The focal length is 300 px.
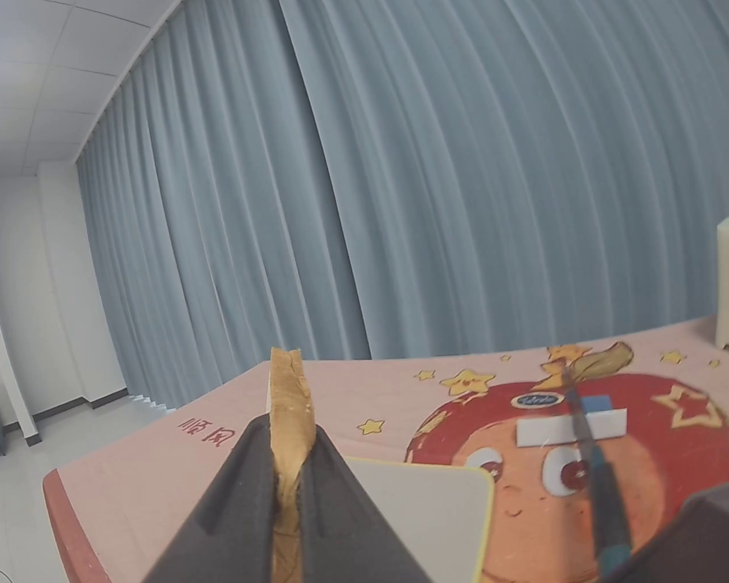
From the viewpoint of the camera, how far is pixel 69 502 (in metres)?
0.234

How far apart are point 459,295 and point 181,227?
1.563m

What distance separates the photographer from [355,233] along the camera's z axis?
1.099 m

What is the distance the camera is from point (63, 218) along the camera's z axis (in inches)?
85.50

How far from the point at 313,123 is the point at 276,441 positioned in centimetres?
125.9

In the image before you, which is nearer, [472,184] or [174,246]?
[472,184]

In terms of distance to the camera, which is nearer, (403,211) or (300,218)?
(403,211)

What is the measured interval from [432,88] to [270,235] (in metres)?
0.890

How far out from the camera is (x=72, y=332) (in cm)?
221.2

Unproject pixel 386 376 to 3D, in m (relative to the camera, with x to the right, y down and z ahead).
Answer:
(0.044, 0.156, 0.556)

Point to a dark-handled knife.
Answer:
[594, 473]

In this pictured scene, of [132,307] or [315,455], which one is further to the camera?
[132,307]

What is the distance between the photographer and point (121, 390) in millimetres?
2563

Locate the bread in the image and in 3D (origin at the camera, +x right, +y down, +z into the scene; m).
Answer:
(287,436), at (-0.019, 0.039, 0.075)

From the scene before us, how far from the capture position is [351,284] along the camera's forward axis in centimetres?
118.1

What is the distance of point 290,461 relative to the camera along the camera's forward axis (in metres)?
0.069

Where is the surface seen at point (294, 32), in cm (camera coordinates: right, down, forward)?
(-23.5, -109.9, 98.4)

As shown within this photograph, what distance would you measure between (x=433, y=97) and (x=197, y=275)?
1522 mm

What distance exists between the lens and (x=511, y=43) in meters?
0.756
